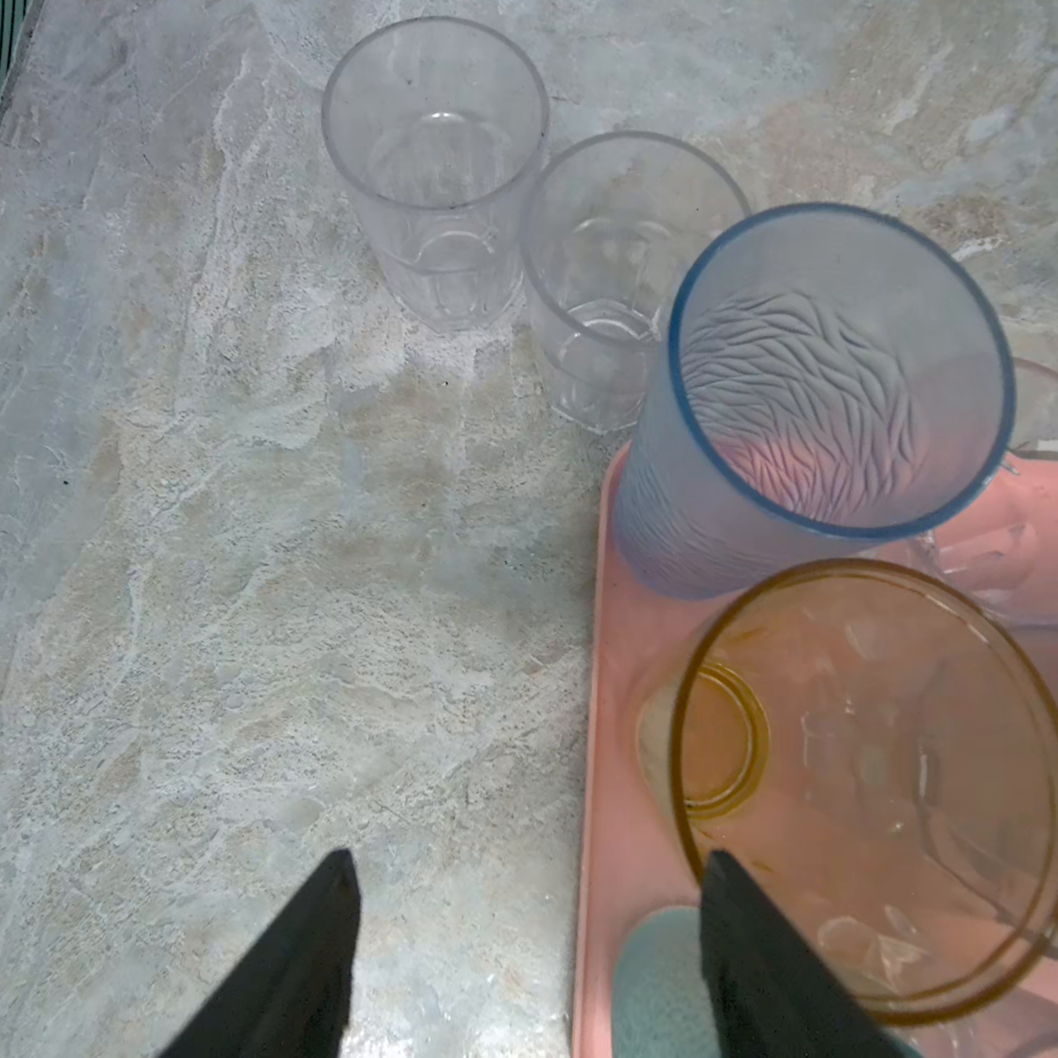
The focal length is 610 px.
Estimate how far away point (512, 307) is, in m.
0.306
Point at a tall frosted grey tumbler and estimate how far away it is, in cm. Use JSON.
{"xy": [852, 377], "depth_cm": 18.4}
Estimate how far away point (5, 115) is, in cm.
32.4
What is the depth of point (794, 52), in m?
0.349
